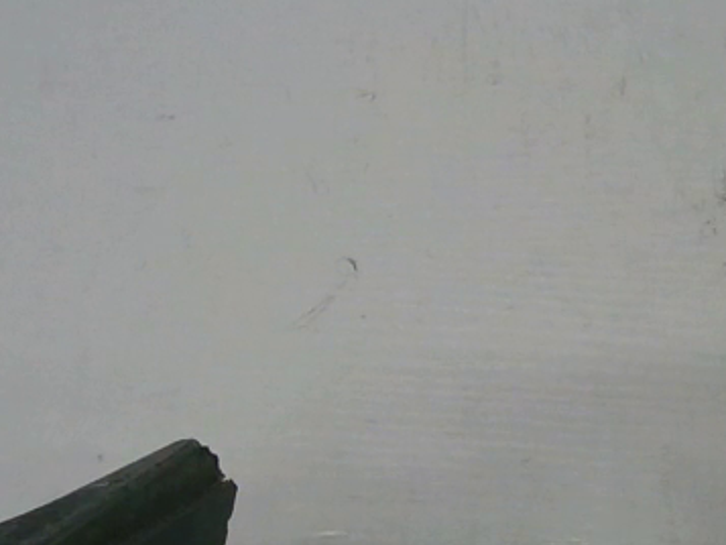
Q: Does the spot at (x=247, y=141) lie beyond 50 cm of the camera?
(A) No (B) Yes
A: A
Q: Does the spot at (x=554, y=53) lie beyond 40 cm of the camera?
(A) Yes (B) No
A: B
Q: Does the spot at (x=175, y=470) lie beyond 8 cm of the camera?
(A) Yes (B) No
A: A
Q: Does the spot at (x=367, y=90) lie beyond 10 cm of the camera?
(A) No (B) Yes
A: B
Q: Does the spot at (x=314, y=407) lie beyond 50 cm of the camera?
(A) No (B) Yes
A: A
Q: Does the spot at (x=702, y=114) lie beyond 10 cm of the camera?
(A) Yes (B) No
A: A
